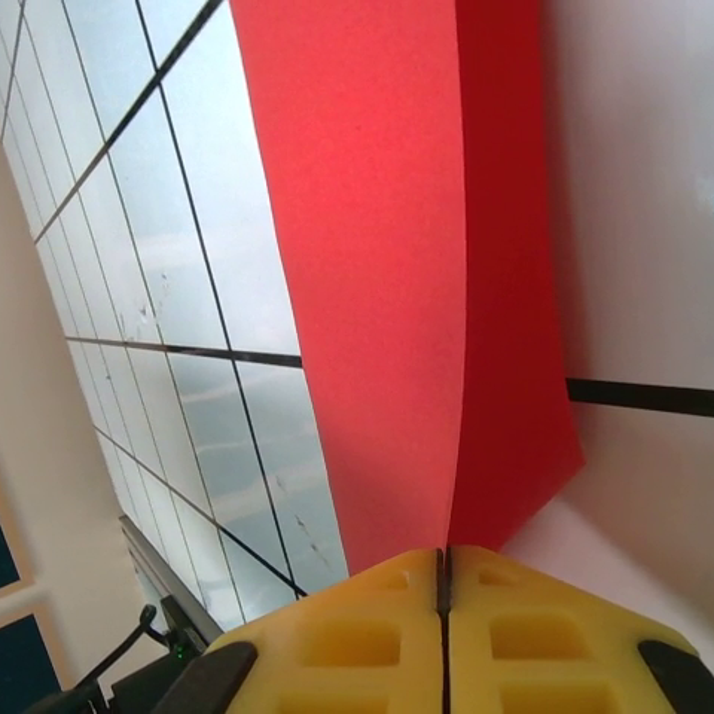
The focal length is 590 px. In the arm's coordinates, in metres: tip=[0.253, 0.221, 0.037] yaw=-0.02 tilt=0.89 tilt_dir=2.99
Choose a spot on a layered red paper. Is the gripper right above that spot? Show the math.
Layered red paper: pixel (397, 107)
Going straight down, the gripper lands at: (555, 515)
Offset right in the picture ≈ -0.031 m
Offset up in the picture ≈ 0.071 m
Picture right, in the arm's axes = (cos(yaw), sin(yaw)) = (cos(-0.02), sin(-0.02)) = (1.000, -0.020)
Picture up, in the arm's axes = (-sin(yaw), cos(yaw)) = (0.020, 1.000)
Move = offset right * picture right + offset up * picture up = -0.031 * (1.000, -0.020) + 0.071 * (0.020, 1.000) = (-0.030, 0.072) m
New position = tip + move = (0.253, 0.221) + (-0.030, 0.072) = (0.223, 0.293) m
Distance to move = sqrt((-0.030)^2 + 0.072^2) = 0.078 m
Lined up (within 0.02 m)? 0.078 >= 0.02, so no
